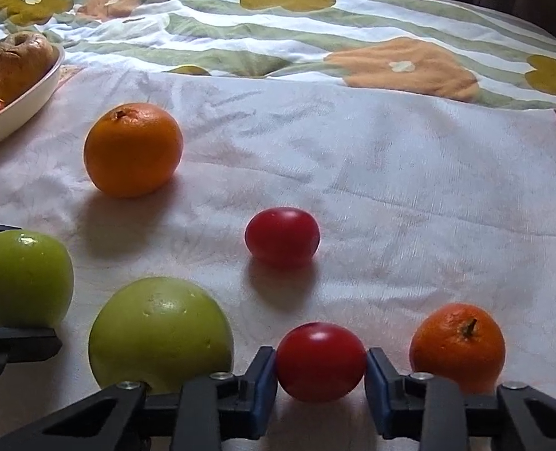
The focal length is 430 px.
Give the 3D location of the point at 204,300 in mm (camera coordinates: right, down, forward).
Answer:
(-26, 26, 147)

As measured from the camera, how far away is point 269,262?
0.662ft

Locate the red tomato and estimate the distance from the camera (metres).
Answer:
(320, 360), 0.129 metres

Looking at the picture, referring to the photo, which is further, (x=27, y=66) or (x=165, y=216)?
(x=27, y=66)

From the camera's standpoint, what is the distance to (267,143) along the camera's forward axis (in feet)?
0.909

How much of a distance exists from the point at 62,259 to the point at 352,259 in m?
0.137

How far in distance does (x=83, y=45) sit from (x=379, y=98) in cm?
94.2

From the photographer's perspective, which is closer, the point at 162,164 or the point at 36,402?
the point at 36,402

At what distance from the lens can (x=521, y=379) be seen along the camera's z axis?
151mm

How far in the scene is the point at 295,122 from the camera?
293 mm

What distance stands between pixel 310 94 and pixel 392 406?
0.270 meters

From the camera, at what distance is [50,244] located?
166 millimetres

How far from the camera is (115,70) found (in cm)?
38.1

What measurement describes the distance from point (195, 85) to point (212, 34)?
2.122 feet

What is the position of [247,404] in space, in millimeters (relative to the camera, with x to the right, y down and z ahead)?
(-8, 43, 97)

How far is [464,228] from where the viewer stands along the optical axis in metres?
0.216

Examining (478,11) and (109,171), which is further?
(478,11)

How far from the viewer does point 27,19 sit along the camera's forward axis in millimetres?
1032
